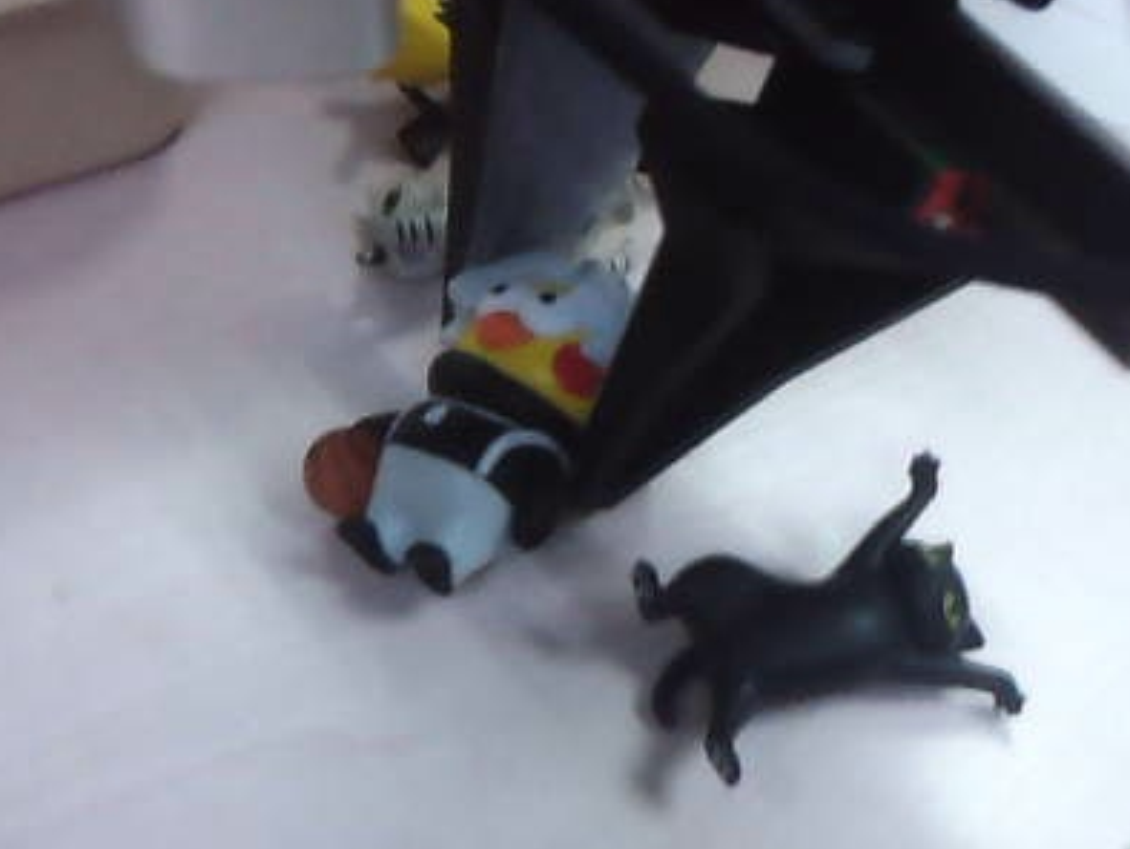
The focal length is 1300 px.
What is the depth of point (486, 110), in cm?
20.1
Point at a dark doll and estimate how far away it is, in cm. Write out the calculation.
Location: (893, 618)
Edge pixels: (652, 699), (962, 585)
Apparent size = √((962 − 652)² + (699 − 585)²) = 330 px
True size ≈ 5.1 cm
Distance = focal length × true size ÷ apparent size = 1300 × 5.1 ÷ 330 = 20.1 cm
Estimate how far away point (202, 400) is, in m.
0.237
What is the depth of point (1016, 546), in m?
0.229
